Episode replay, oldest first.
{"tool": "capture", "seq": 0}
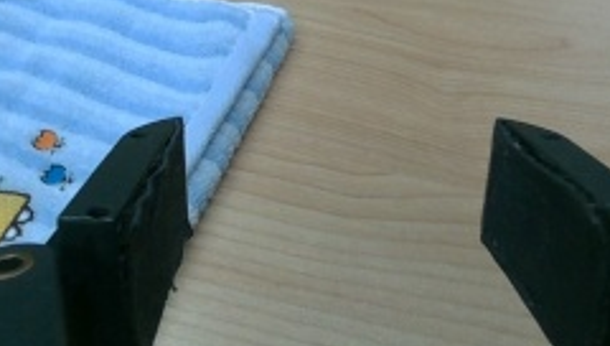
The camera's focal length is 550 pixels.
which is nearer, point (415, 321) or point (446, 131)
Point (415, 321).
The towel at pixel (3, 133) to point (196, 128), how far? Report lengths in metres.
0.071 metres.
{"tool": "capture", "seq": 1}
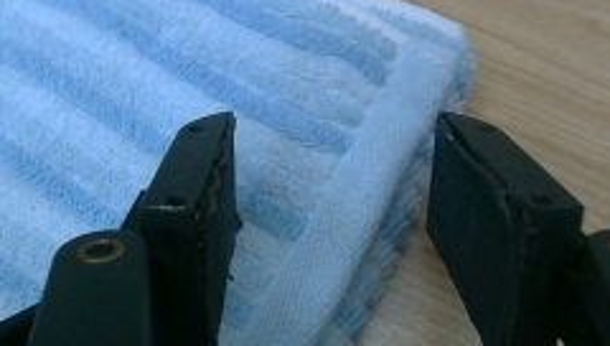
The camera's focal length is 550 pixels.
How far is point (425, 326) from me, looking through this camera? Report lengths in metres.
0.110 metres.
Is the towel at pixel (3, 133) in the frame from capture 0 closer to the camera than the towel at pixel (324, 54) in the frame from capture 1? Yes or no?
No.
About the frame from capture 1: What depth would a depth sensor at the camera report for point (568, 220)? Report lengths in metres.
0.069 metres.
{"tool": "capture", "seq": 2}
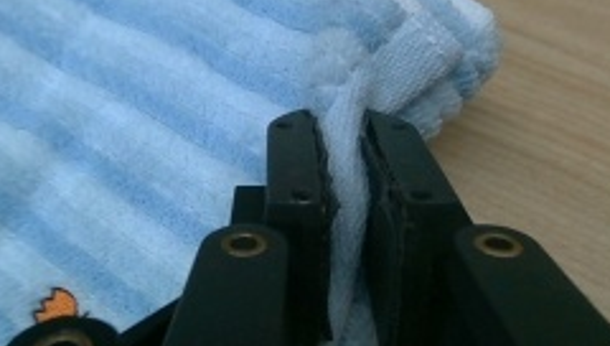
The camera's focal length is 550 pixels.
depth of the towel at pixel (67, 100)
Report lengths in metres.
0.112 metres.
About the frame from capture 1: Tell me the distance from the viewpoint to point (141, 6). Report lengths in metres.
0.125 metres.
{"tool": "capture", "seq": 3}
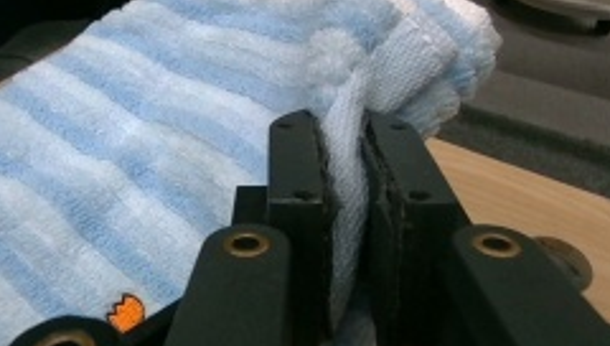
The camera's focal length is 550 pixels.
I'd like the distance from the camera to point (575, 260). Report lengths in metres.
0.396 metres.
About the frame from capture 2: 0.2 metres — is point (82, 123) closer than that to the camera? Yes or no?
Yes.
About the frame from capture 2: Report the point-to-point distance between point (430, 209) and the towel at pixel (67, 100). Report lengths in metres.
0.078 metres.
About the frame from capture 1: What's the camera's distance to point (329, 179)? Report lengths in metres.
0.106 metres.
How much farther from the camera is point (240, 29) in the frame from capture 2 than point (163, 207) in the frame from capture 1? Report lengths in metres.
0.049 metres.
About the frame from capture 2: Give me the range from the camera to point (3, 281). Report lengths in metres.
0.093 metres.
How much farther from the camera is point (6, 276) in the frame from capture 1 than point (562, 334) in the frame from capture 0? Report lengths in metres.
0.021 metres.
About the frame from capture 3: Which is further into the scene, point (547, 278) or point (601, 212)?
Point (601, 212).
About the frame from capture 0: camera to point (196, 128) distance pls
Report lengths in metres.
0.199 metres.
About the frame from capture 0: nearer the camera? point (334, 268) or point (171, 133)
Point (171, 133).
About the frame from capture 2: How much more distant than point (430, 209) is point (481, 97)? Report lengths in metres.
0.061 metres.
